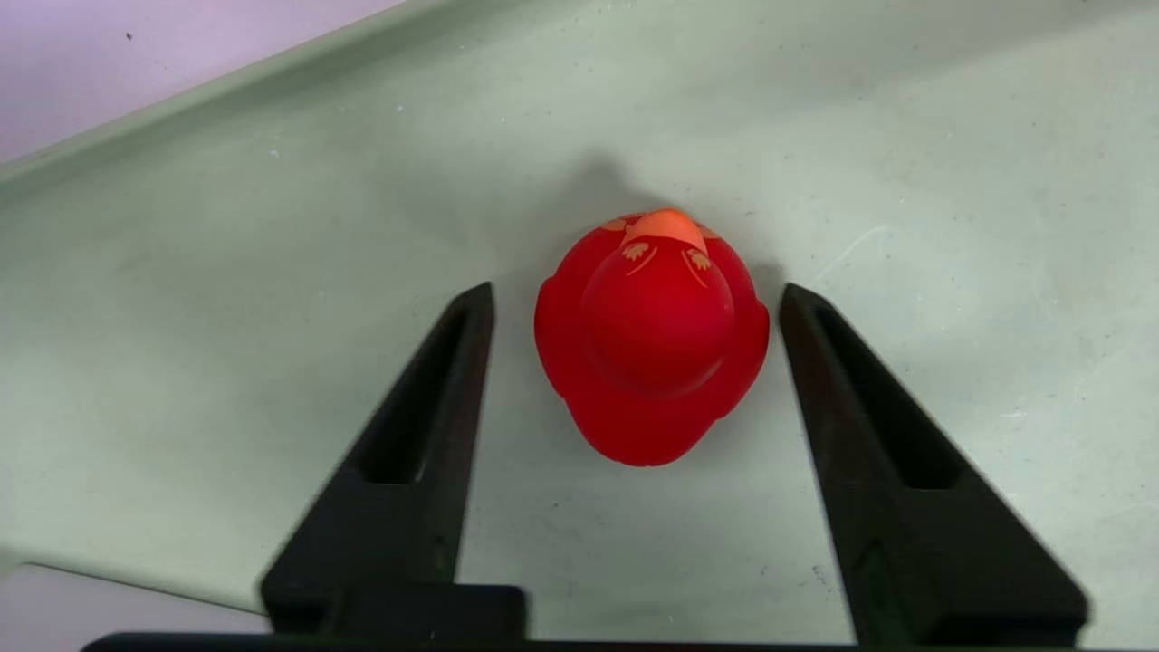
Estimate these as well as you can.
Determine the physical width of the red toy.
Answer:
~0.044 meters
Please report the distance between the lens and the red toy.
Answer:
~0.093 meters
